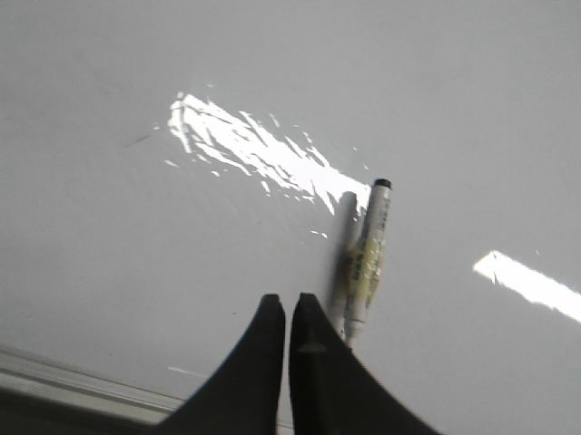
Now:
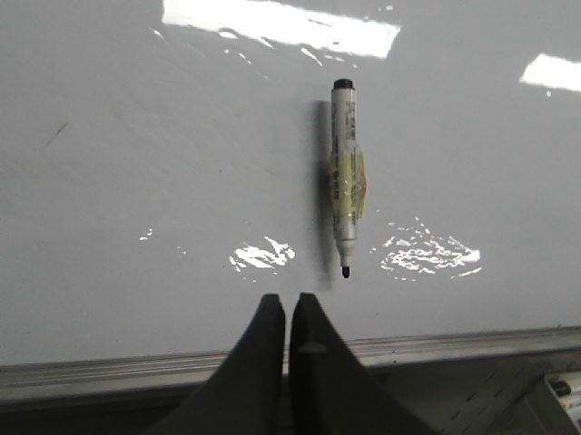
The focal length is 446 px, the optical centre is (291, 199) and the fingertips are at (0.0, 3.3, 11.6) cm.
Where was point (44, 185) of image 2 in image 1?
[108, 179]
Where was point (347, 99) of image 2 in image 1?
[384, 195]
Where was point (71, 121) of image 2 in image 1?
[151, 136]
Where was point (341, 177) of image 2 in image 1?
[365, 259]
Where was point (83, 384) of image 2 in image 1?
[60, 390]
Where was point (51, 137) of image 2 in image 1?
[131, 141]
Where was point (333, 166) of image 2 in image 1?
[358, 250]
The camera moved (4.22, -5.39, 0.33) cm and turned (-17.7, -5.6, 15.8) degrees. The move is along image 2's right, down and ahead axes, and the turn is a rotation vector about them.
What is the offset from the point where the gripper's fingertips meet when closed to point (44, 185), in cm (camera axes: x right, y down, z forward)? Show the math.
In image 1: (108, 179)
Lens distortion: small
With the camera's turn undone = (108, 179) rotated by (17.7, 5.6, -15.8) degrees = (132, 86)
Shift in y = 86 - 185 = -99 px
Pixels from centre = 86 - 199 = -113 px
Depth = (focal length · move down - pixels from centre · move ahead) / shift = (446 · (-5.39) - (-113) · 0.33) / (-99) = (-2403.94 - (-37.29)) / (-99) = -2366.65 / (-99) = 23.9 cm
Right of the camera ≈ -13.1 cm
Down from the camera ≈ -0.7 cm
Offset = (right, down, depth) - fingertips = (-13.1, -0.7, 23.9) - (0.0, 3.3, 11.6) = (-13.1, -4.0, 12.3) cm
Between the fingers? no
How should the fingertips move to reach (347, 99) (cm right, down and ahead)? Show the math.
In image 1: (384, 195)
Lens distortion: small
With the camera's turn undone = (384, 195) rotated by (17.7, 5.6, -15.8) degrees = (413, 17)
Shift in y = 17 - 99 = -82 px
Pixels from centre = 17 - 199 = -182 px
Depth = (focal length · move down - pixels from centre · move ahead) / shift = (446 · (-5.39) - (-182) · 0.33) / (-82) = (-2403.94 - (-60.06)) / (-82) = -2343.88 / (-82) = 28.6 cm
Right of the camera = (x - centre x) · depth / focal length = (347 - 291) · 28.6 / 446 = 3.6 cm
Down from the camera = (y - centre y) · depth / focal length = (99 - 199) · 28.6 / 446 = -6.4 cm
Offset = (right, down, depth) - fingertips = (3.6, -6.4, 28.6) - (0.0, 3.3, 11.6) = (3.6, -9.7, 17.0) cm
Between the fingers? no
